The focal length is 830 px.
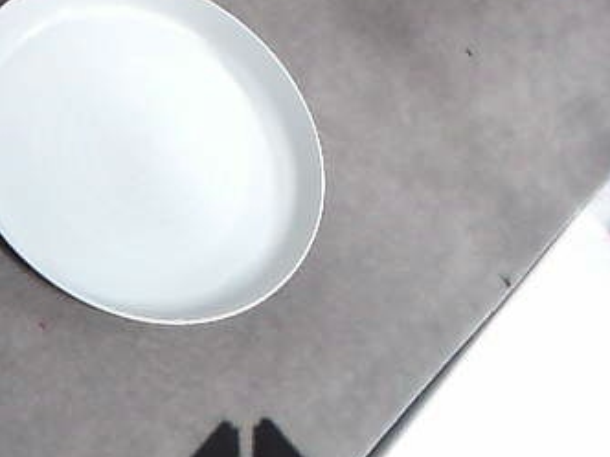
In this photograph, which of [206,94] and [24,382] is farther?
[206,94]

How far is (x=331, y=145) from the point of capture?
47.9 centimetres

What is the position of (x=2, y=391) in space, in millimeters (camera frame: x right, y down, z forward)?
(-125, 68, 336)

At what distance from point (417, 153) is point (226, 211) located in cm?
14.6

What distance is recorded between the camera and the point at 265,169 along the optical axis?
444 mm

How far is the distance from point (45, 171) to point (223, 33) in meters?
0.131

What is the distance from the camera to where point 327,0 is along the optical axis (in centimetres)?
52.1

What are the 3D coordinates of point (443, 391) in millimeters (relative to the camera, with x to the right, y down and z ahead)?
(75, 89, 457)

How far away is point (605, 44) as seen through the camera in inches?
25.89

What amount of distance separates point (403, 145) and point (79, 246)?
0.718 feet

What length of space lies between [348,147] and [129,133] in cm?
13.5

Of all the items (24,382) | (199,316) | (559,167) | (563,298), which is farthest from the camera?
(559,167)

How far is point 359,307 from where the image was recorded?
44.6 cm

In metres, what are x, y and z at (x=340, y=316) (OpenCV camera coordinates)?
(0.019, 0.046, 0.438)

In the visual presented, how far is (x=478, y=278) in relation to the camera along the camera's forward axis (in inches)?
19.60

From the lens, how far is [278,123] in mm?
454

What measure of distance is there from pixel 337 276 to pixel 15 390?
0.180 m

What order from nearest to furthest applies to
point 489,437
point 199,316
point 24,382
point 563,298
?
point 24,382, point 199,316, point 489,437, point 563,298

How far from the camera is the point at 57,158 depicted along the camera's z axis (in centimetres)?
38.3

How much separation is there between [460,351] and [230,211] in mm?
155

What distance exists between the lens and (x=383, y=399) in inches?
16.98

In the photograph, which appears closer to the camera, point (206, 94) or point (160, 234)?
point (160, 234)

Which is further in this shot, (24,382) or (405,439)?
(405,439)
